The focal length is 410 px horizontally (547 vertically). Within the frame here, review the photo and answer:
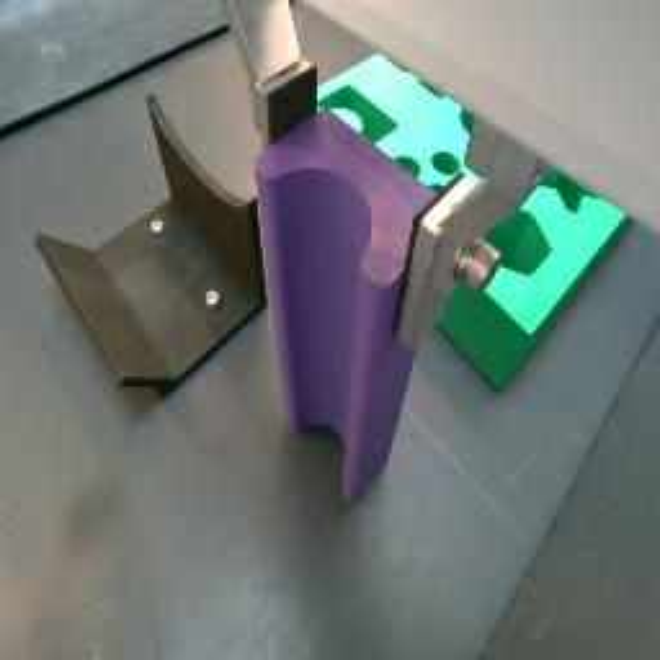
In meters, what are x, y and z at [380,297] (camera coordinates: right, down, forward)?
(0.017, -0.008, 0.121)

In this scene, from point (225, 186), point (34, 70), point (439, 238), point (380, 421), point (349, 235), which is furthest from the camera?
point (34, 70)

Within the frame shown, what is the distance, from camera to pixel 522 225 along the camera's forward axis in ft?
0.94

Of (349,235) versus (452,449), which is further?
(452,449)

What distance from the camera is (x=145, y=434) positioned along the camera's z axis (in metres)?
0.25

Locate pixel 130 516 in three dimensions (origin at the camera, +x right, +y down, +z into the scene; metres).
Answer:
(-0.109, 0.079, 0.228)

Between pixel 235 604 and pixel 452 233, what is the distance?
18.2cm

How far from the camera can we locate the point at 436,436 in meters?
0.26

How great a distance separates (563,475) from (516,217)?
0.13 m

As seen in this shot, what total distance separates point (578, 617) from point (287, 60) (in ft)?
0.71

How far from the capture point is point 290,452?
0.25 metres

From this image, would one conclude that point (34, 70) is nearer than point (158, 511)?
No

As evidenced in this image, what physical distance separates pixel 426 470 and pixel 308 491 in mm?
73

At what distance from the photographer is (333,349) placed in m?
0.20

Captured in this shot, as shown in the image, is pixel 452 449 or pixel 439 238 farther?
pixel 452 449

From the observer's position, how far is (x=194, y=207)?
307 millimetres

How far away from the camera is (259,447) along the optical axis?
249 millimetres

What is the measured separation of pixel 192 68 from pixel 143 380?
1.057ft

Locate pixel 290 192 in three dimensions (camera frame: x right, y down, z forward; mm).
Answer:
(-12, -38, 143)

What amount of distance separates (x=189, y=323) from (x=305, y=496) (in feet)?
0.40

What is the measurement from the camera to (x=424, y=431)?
25.7 cm

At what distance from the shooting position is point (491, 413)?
0.26 m

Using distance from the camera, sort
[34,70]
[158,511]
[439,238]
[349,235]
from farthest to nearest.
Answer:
[34,70]
[158,511]
[349,235]
[439,238]
